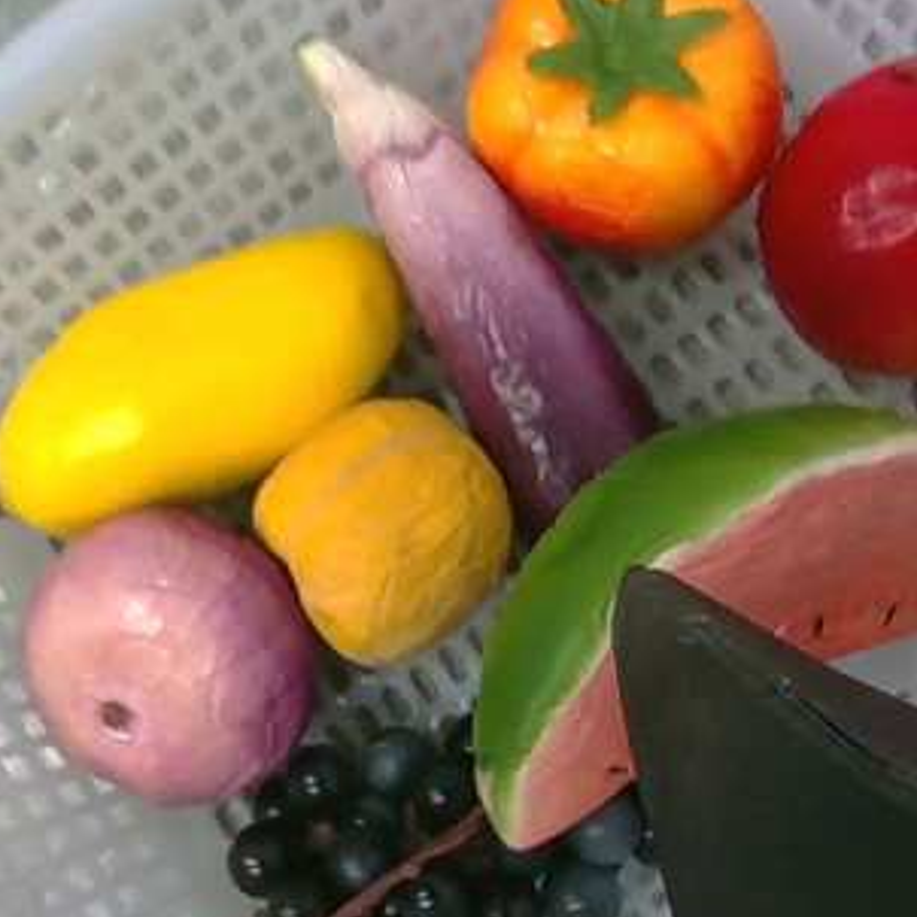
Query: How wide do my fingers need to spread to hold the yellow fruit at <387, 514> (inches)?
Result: 2.2 in
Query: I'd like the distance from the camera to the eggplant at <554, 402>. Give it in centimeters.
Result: 28.5 cm
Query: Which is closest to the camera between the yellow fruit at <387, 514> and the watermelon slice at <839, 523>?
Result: the watermelon slice
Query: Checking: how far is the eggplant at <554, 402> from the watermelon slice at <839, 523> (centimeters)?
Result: 7.1 cm
